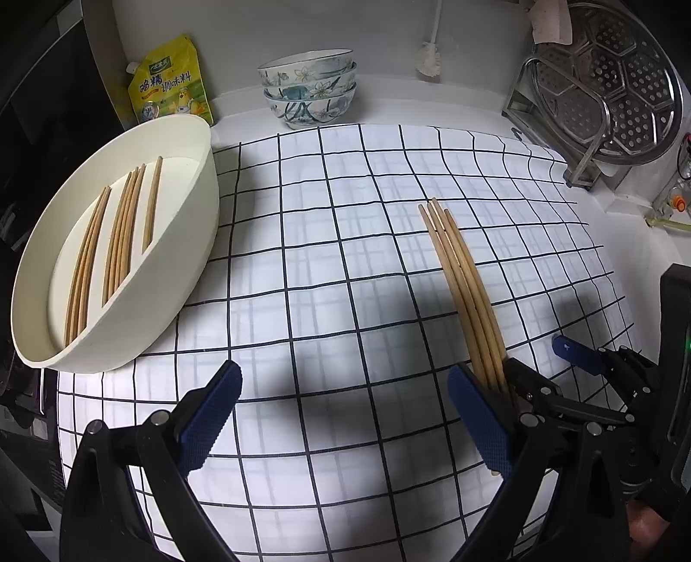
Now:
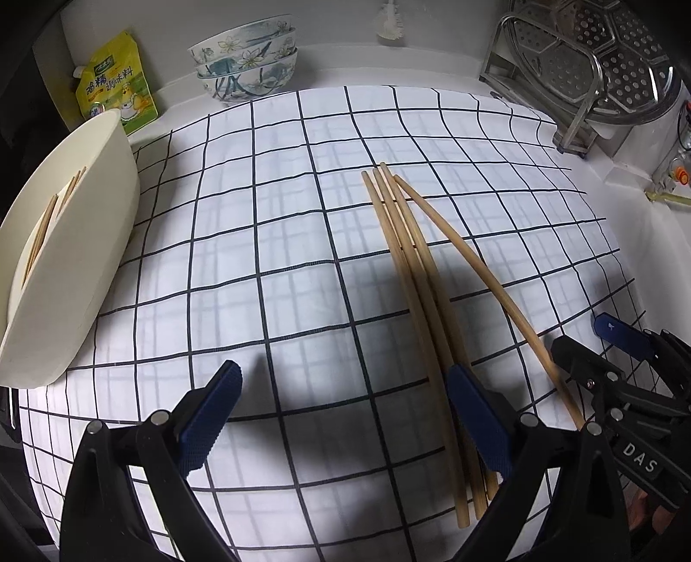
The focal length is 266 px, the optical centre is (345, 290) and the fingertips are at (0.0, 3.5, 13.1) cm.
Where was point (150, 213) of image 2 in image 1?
[232, 218]
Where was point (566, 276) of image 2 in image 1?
[566, 292]
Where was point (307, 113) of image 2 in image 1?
[368, 146]
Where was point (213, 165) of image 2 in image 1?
[289, 183]
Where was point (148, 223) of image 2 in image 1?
[231, 227]
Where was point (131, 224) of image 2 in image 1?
[217, 225]
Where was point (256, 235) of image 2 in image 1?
[342, 249]
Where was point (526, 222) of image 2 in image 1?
[537, 250]
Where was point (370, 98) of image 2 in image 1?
[419, 138]
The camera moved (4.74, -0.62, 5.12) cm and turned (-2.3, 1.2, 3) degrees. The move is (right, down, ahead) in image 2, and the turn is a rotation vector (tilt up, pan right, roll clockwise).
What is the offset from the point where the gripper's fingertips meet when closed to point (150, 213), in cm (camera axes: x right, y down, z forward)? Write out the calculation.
In image 1: (232, 218)
Lens distortion: too large to triangulate
Depth by eye: about 17.1 cm
Right of the camera: about -16.2 cm
Down from the camera: about -6.4 cm
From the fingertips = (right, down, depth) - fingertips = (-16.2, -6.4, 17.1) - (0.0, 3.5, 13.1) = (-16.2, -9.9, 4.0) cm
Between the fingers? no
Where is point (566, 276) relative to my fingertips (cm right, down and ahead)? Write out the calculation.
In image 1: (566, 292)
Lens distortion: too large to triangulate
Depth by eye: about 15.5 cm
Right of the camera: about 17.5 cm
Down from the camera: about -1.1 cm
From the fingertips = (right, down, depth) - fingertips = (17.5, -1.1, 15.5) - (0.0, 3.5, 13.1) = (17.5, -4.6, 2.4) cm
Between the fingers? no
